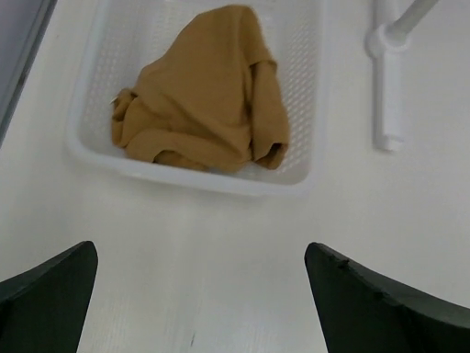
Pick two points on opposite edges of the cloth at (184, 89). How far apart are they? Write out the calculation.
True size ≈ 16.8 cm
Edges: (133, 89), (279, 89)
Size in pixels = 279 - 133 = 146 px
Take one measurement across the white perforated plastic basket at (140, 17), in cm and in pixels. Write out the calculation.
True size ≈ 26.9 cm
Edges: (75, 89), (326, 89)
Size in pixels = 326 - 75 = 251 px
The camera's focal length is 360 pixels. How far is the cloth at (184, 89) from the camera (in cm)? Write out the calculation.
Distance from the camera = focal length * true size / size in pixels = 360 * 16.8 / 146 = 41.4 cm
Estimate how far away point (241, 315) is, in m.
0.420
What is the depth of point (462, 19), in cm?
58.3
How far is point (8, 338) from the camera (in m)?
0.085
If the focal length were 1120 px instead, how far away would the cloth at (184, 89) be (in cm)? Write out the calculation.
Distance from the camera = focal length * true size / size in pixels = 1120 * 16.8 / 146 = 128.9 cm
